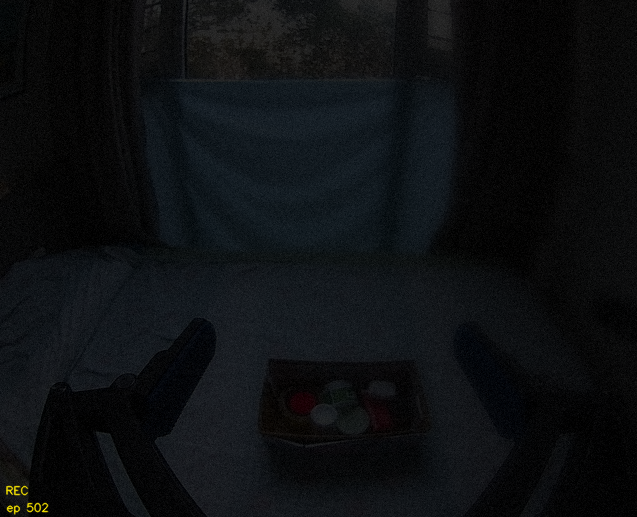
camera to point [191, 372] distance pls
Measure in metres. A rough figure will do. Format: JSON {"answer_m": 0.10}
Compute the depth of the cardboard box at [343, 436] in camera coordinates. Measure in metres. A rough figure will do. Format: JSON {"answer_m": 0.43}
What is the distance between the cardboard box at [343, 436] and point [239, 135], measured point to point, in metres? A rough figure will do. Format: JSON {"answer_m": 1.05}
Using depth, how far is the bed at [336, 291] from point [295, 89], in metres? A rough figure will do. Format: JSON {"answer_m": 0.74}
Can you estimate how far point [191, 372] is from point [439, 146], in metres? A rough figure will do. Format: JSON {"answer_m": 1.16}
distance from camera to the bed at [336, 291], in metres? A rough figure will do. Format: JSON {"answer_m": 0.88}
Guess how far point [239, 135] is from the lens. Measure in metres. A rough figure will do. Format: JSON {"answer_m": 1.02}
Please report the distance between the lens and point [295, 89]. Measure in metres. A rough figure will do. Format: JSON {"answer_m": 0.91}
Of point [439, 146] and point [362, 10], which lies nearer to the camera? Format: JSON {"answer": "point [362, 10]"}
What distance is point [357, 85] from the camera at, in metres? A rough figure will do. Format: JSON {"answer_m": 0.89}
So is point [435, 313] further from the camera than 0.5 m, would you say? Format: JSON {"answer": true}
